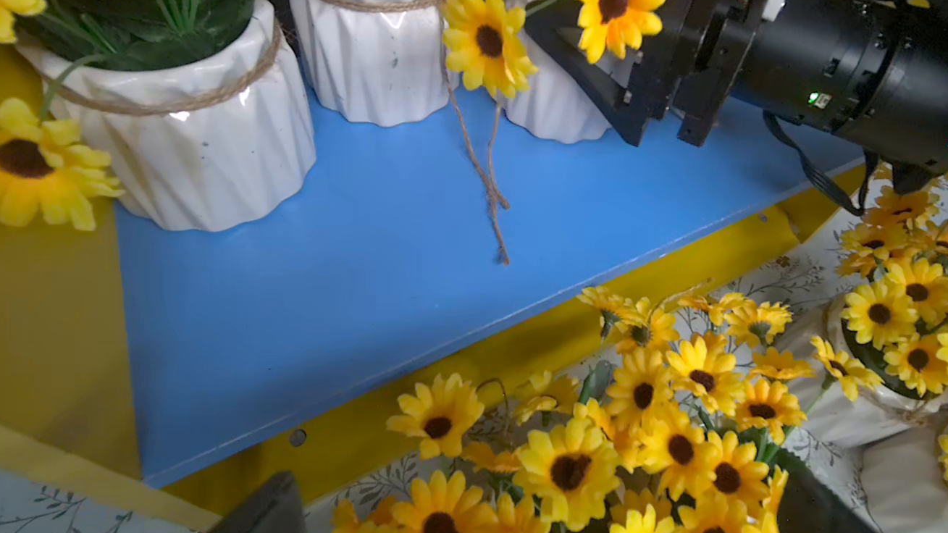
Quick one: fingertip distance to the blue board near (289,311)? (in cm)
roughly 16.1 centimetres
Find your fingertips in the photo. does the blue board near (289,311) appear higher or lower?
higher
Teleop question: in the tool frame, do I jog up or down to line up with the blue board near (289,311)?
down
